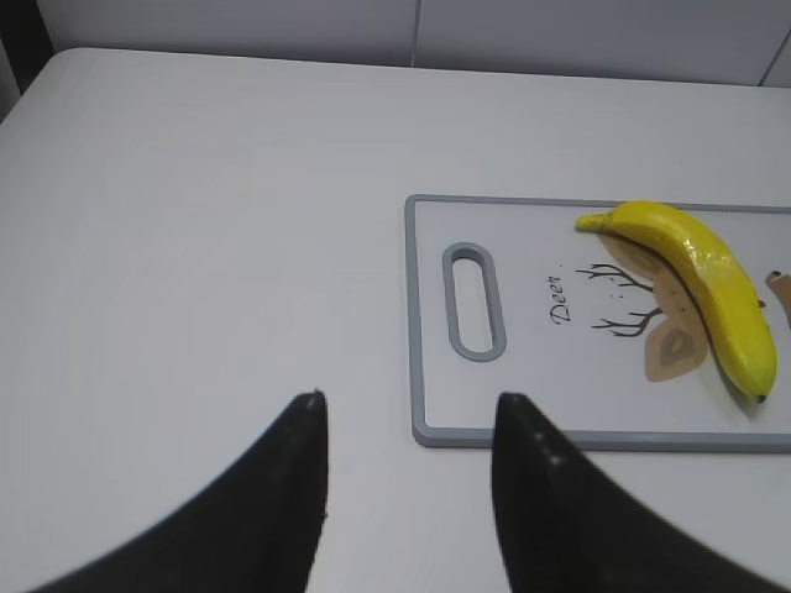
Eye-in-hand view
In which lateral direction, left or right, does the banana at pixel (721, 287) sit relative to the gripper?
Right.
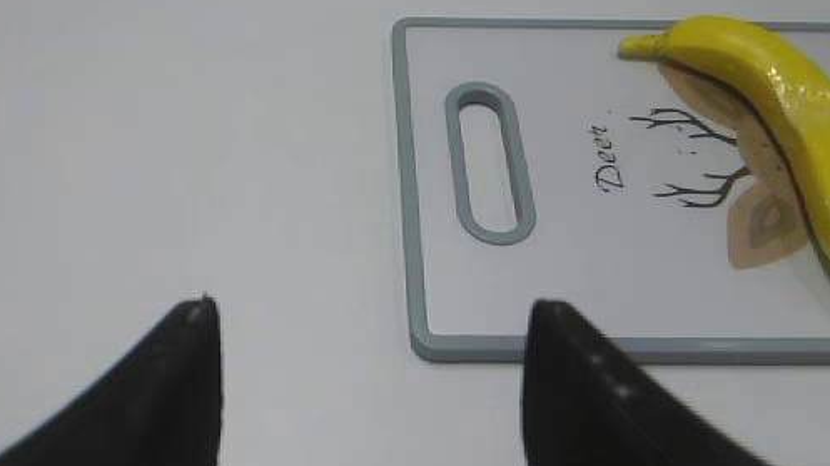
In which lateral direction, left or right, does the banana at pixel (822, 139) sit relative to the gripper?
Right.
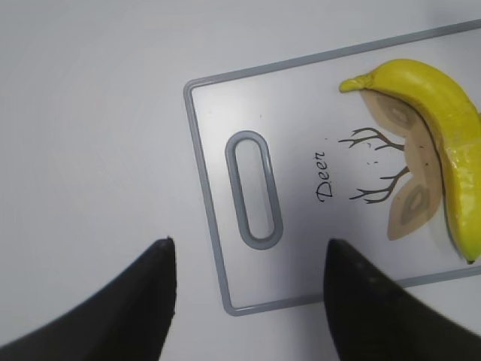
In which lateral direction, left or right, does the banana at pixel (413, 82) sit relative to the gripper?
Right.
